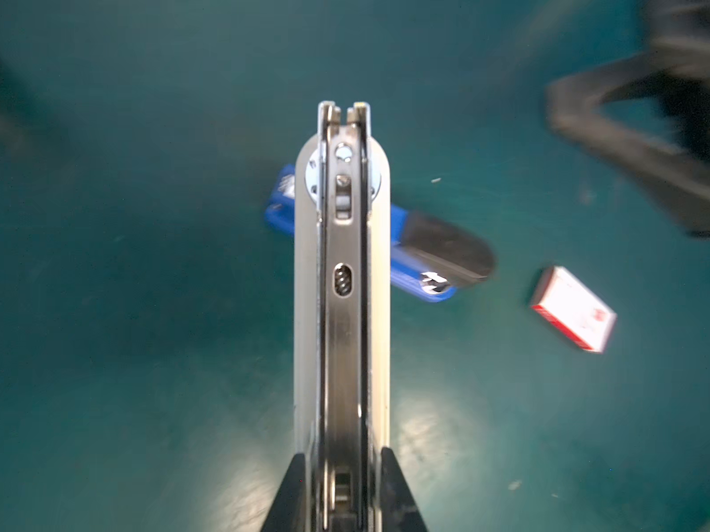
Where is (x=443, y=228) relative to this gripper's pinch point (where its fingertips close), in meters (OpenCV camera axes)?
(0.059, -0.079, 0.098)

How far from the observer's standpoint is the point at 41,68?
180 millimetres

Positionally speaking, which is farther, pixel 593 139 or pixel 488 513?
pixel 488 513

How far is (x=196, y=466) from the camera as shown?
17.0cm

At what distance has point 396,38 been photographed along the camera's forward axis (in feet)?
0.87

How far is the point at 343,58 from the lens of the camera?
0.808 feet

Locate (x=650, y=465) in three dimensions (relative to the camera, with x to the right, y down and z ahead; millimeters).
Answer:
(284, 179, 287)

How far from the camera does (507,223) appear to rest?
0.27m

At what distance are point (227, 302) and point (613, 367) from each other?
34.9 cm

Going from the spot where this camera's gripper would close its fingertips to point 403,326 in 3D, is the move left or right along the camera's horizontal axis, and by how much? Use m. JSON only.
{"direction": "right", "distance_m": 0.042}

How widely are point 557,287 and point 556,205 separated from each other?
7.5 cm

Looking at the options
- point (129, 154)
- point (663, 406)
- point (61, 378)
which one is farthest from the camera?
point (663, 406)

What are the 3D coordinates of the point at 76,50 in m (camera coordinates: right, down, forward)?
(-0.173, -0.124, 0.188)

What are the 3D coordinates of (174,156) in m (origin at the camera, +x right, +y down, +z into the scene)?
(-0.119, -0.066, 0.195)

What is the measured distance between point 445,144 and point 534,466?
26.3cm

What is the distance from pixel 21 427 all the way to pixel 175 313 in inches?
3.78

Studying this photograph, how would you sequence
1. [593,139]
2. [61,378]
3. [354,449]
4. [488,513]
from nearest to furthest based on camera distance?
[354,449] → [593,139] → [61,378] → [488,513]

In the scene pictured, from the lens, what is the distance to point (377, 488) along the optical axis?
0.07 meters

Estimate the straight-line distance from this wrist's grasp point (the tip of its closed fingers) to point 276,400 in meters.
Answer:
0.12

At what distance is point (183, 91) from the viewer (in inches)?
8.03

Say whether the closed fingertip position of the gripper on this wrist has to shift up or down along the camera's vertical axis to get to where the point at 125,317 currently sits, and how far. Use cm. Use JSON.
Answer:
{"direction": "up", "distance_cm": 3.0}

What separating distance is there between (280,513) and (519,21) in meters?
0.40

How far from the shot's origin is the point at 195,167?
7.81 inches

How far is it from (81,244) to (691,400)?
0.55 metres

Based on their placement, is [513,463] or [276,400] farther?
[513,463]

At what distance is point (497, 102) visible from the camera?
289 mm

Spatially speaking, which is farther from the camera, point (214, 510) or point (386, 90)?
point (386, 90)
